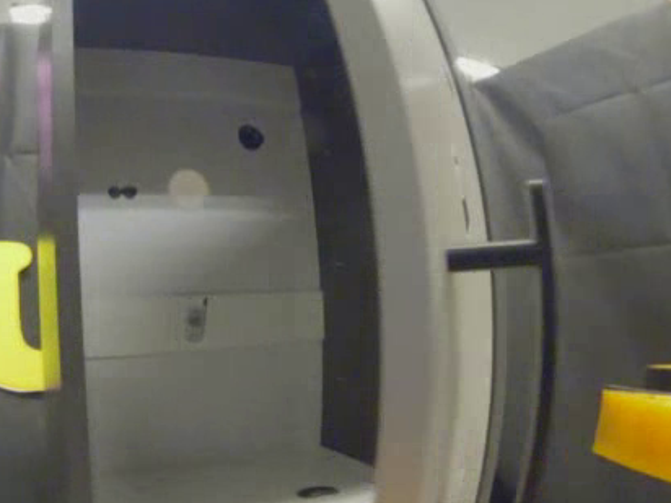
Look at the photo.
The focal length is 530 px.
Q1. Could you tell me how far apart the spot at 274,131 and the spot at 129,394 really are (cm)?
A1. The distance is about 45.6 cm.

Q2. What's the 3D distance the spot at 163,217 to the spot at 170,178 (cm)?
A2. Looks like 5.9 cm.

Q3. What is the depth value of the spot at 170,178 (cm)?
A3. 63.6 cm or so.

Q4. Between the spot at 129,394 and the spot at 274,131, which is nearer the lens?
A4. The spot at 129,394 is closer.

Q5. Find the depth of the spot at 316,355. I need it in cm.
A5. About 74.7 cm.

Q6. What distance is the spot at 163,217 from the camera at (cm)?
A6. Roughly 62.5 cm.

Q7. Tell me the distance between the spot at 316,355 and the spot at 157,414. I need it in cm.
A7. 25.0 cm or so.

